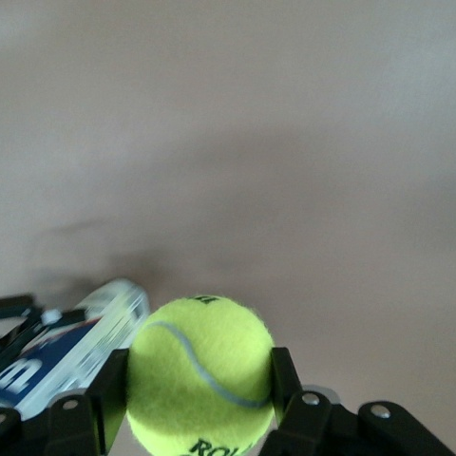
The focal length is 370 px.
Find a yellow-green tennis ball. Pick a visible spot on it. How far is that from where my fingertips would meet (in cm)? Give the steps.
Where the fingertips would meet: pixel (200, 363), depth ≈ 16.4 cm
Yellow-green tennis ball: pixel (199, 353), depth ≈ 13.3 cm
Forward = object depth - fingertip depth = 13.3 - 16.4 = -3.1 cm
Right of the fingertips ≈ 0.2 cm
Down from the fingertips ≈ -1.5 cm
Total distance = √(forward² + right² + down²) = √((-3.1)² + 0.2² + (-1.5)²) = 3.4 cm
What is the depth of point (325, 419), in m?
0.103
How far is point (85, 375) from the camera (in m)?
0.307
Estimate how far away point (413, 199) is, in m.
0.344
